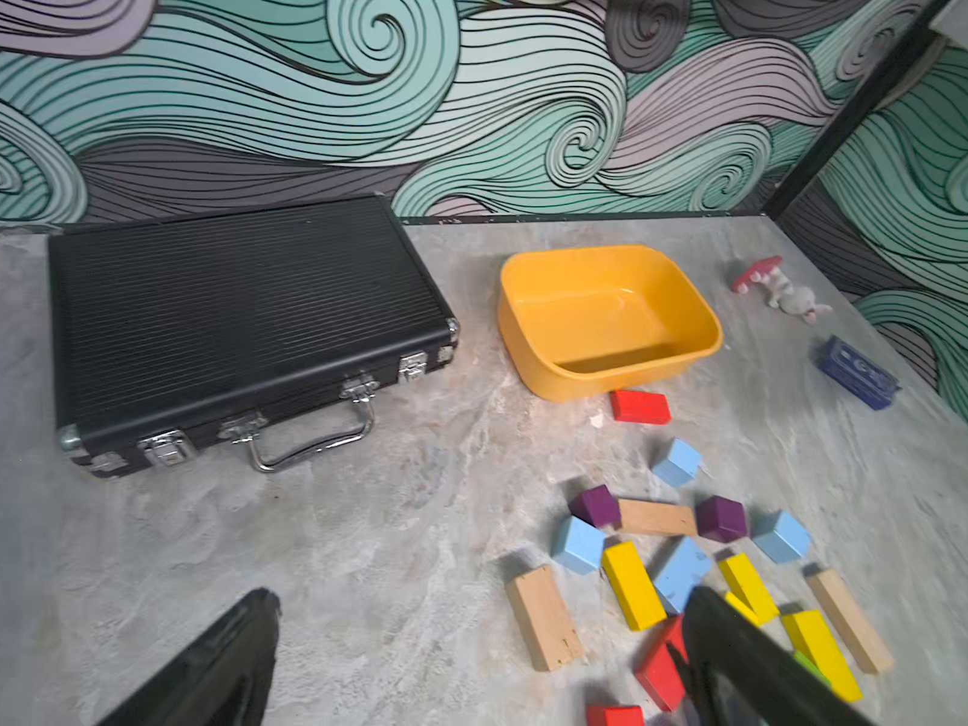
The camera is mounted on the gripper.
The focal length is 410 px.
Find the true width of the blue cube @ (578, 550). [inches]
Approx. 1.5 inches.
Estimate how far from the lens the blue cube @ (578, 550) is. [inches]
Approx. 12.9 inches.
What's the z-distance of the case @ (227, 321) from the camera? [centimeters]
Approx. 33.4 centimeters.
